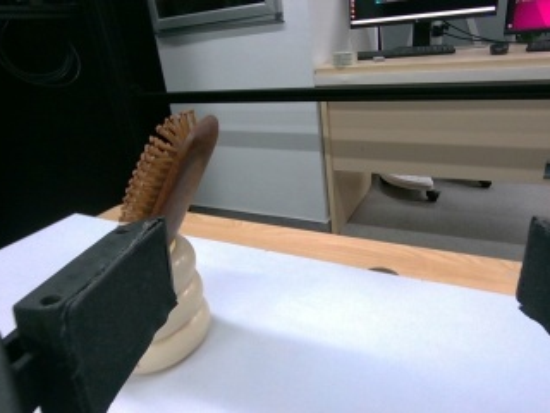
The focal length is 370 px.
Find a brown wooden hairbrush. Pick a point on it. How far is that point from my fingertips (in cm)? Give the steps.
Where the fingertips would meet: at (339, 228), depth ≈ 11.2 cm
Brown wooden hairbrush: at (176, 155), depth ≈ 24.9 cm
Forward = object depth − fingertip depth = 24.9 − 11.2 = 13.7 cm
Right of the fingertips ≈ -9.8 cm
Down from the fingertips ≈ -4.0 cm
Total distance = √(forward² + right² + down²) = √(13.7² + (-9.8)² + (-4.0)²) = 17.3 cm
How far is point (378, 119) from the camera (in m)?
1.407
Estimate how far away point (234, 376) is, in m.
0.316
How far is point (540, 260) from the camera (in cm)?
8.6
